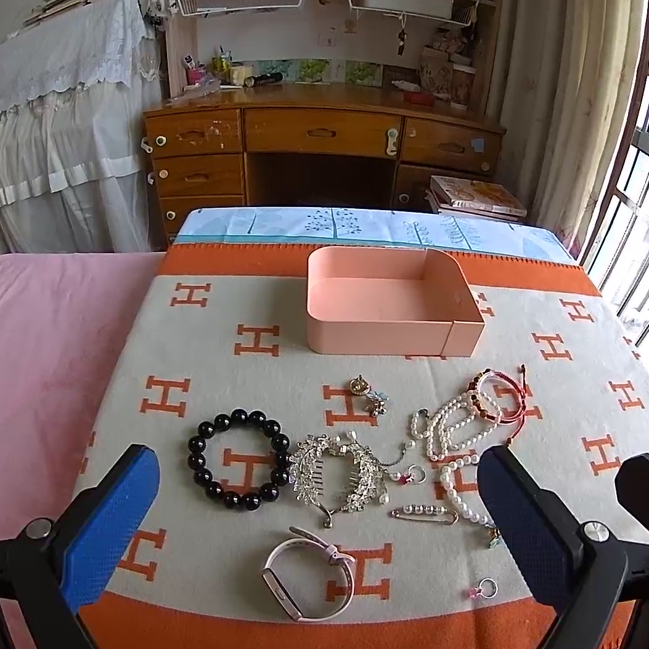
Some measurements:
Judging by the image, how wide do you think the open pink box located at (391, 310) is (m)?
0.192 m
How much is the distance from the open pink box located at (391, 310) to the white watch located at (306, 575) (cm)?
29.3 cm
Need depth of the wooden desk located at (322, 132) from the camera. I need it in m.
1.052 m
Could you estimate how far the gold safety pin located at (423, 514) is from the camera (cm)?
26.9 cm
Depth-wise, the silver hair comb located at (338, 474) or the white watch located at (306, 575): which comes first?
the white watch
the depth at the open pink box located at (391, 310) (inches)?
16.7 in
